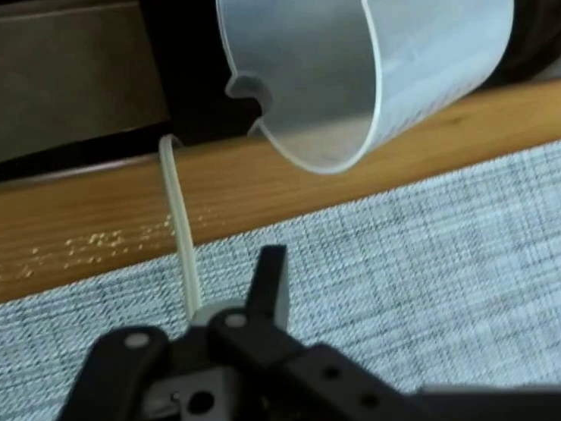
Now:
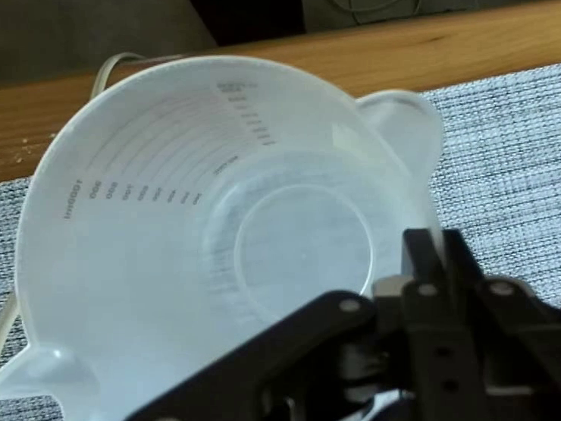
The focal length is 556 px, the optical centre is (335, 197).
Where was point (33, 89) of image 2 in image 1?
[44, 192]
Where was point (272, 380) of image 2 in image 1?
on the gripper
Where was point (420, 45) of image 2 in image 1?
[443, 127]
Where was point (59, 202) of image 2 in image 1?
hidden
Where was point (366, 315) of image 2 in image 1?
on the gripper
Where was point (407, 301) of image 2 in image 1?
on the gripper
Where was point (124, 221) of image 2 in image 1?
hidden
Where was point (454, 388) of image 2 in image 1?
on the gripper
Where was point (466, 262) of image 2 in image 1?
on the gripper
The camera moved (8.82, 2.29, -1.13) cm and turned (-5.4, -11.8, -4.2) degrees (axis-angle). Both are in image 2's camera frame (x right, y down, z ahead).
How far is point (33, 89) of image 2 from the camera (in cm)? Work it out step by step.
Same point in image 1: (44, 192)
Lens distortion: small
Without the rotation = (44, 192) rotated by (5.4, 11.8, 4.2) degrees = (179, 126)
Parallax in x = 179 - 33 = 146 px
Pixels from centre = 179 - 335 = -156 px
Depth = (focal length · move right - pixels from centre · move ahead) / parallax = (556 · 8.82 - (-156) · (-1.13)) / 146 = (4903.92 - 176.28) / 146 = 4727.64 / 146 = 32.4 cm
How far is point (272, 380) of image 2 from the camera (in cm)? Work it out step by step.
Same point in image 1: it moves with the camera, so can't triangulate
Depth ≈ 9.6 cm
